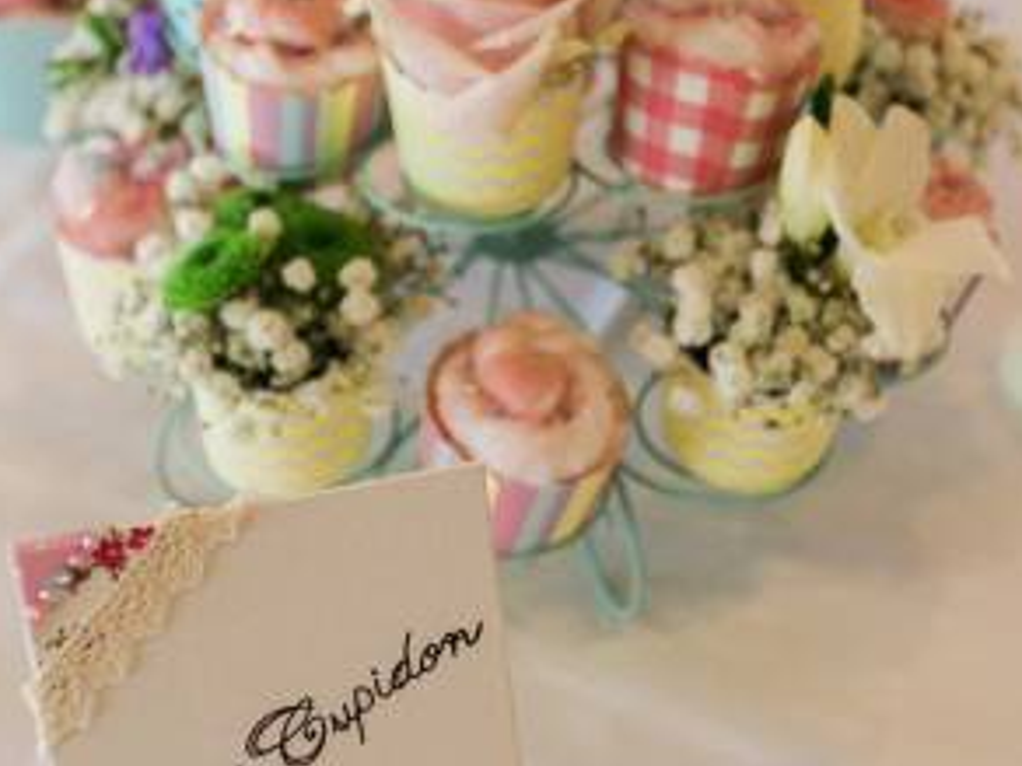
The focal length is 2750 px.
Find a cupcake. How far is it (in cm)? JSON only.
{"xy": [488, 43], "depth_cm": 71.8}
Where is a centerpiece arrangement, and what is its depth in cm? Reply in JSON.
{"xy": [526, 29], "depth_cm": 71.4}
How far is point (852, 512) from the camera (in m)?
0.82
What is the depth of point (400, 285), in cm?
77.5
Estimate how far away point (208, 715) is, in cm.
62.5
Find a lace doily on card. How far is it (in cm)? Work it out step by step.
Location: (127, 617)
Opposite edges: (40, 732), (232, 501)
Size in the image = sqrt((232 - 40)**2 + (732 - 501)**2) = 300 px
True size ~ 6.7 cm
Distance = focal length * true size / size in the image = 2750 * 6.7 / 300 = 61.4 cm
